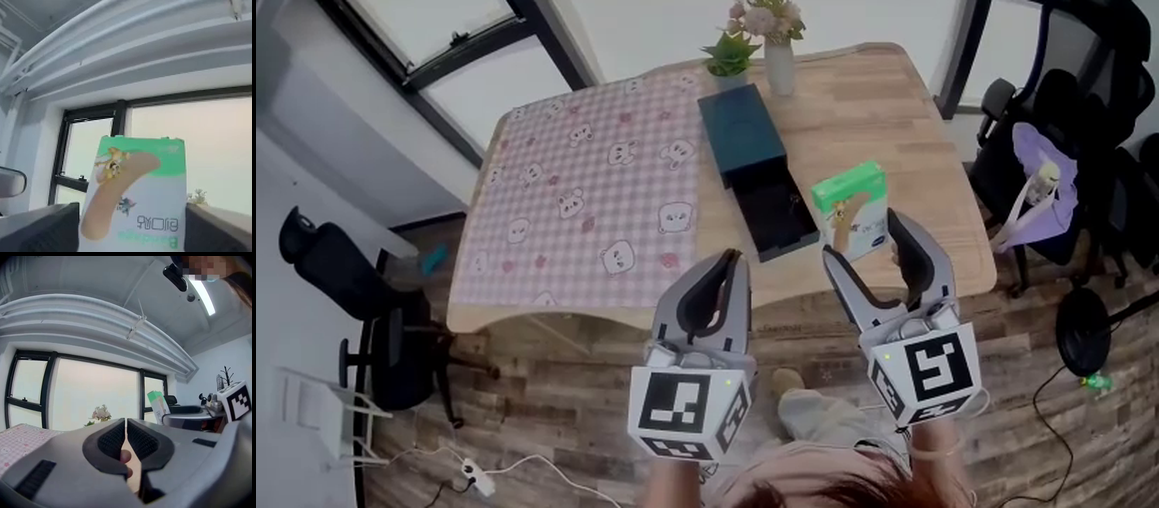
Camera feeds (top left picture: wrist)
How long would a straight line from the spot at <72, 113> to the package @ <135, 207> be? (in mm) 2134 mm.
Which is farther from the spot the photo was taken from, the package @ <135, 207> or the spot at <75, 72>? The spot at <75, 72>.
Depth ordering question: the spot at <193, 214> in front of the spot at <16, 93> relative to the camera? Yep.
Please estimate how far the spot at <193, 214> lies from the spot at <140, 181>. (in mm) 37 mm.
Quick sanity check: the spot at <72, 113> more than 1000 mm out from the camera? Yep.
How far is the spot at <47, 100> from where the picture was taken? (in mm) 2015 mm.
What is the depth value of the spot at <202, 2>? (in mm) 718 mm.
